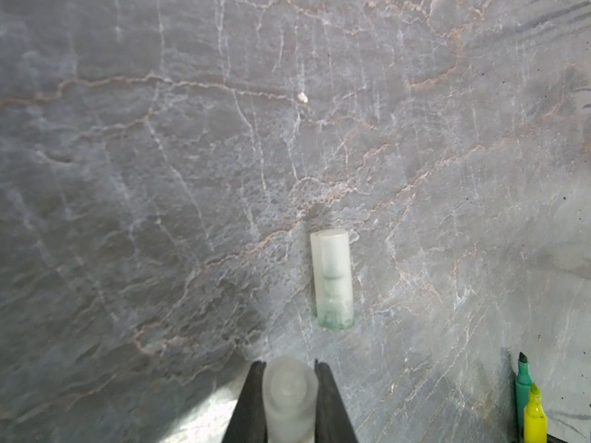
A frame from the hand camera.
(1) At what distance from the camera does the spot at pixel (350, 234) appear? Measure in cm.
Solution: I'd say 13.5 centimetres.
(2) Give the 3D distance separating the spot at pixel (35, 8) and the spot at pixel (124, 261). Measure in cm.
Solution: About 6.2 centimetres apart.
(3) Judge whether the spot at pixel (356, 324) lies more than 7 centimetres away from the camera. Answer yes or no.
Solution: Yes.
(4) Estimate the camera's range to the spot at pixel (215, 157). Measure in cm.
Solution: It's 9.5 centimetres away.
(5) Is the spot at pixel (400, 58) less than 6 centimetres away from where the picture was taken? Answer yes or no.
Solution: No.
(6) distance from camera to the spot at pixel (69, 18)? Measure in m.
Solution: It's 0.071 metres away.
